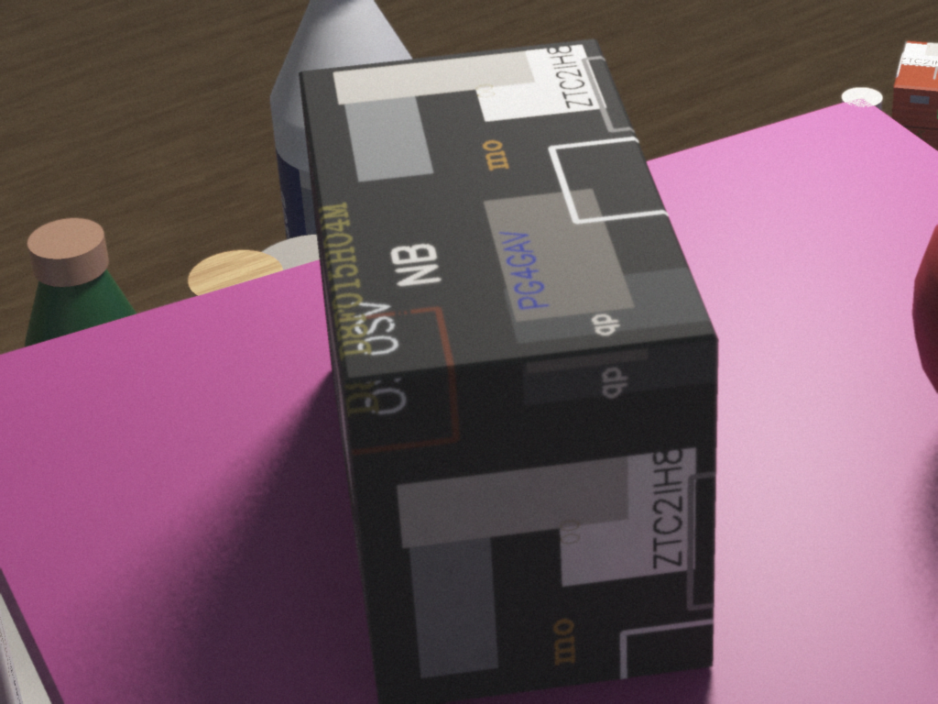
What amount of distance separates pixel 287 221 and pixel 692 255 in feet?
1.487

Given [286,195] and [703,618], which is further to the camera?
[286,195]

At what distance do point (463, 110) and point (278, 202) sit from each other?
212.4cm

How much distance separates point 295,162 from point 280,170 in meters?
0.018

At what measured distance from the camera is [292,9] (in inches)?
116.44

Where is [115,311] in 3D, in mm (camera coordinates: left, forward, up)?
(141, 853, 16)

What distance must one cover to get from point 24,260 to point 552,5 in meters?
0.865

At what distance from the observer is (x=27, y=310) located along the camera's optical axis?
93.45 inches

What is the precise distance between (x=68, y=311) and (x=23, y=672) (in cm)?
14.6

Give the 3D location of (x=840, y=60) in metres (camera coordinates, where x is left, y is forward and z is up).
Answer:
(-0.478, 2.750, 0.374)

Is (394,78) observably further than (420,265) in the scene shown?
Yes

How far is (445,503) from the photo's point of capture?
0.372 metres

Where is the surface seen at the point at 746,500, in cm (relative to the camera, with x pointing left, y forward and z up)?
(-5.8, 44.4, -3.1)

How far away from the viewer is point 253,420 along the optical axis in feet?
1.561

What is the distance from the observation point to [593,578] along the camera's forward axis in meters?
0.387

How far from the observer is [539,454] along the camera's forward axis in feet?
1.209

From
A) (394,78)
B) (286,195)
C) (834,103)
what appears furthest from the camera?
(834,103)

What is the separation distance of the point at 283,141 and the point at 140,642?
1.724ft

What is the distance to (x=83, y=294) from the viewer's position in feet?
2.766

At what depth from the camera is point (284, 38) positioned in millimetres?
2888

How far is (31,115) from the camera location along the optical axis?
2.745 meters

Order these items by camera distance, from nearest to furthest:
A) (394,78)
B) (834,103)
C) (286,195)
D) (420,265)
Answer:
(420,265) < (394,78) < (286,195) < (834,103)

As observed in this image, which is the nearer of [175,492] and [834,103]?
[175,492]
